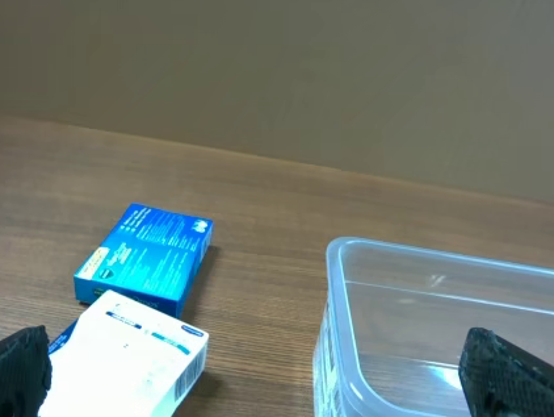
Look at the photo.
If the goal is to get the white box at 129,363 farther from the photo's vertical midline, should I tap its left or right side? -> Right
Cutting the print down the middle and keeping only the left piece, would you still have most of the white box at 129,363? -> Yes
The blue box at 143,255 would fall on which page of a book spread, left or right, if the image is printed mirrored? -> Right
